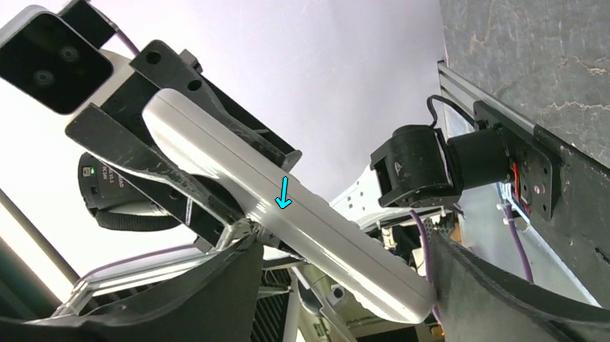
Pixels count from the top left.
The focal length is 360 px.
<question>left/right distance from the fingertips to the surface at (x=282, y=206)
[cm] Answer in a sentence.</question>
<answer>The TCP must translate sideways to align with the surface at (x=282, y=206), by 2.2 cm to the left.</answer>
